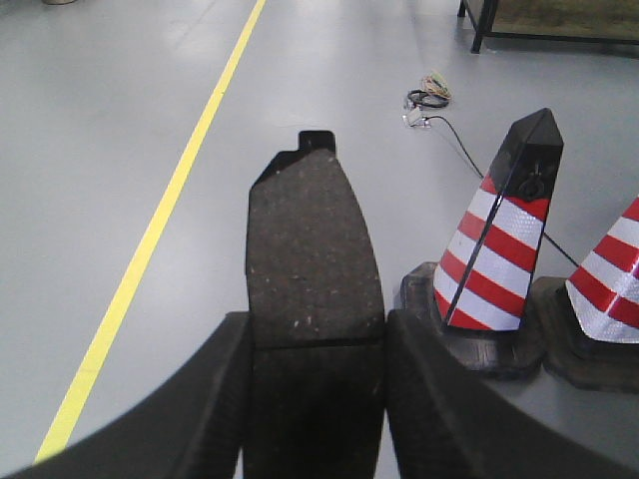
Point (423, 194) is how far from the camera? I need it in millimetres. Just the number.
1862
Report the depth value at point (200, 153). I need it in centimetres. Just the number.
202.2
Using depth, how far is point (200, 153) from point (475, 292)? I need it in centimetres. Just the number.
128.1
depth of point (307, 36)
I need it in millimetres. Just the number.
3049
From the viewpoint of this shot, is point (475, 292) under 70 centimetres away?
No
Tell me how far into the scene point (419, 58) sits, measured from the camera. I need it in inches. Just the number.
111.8
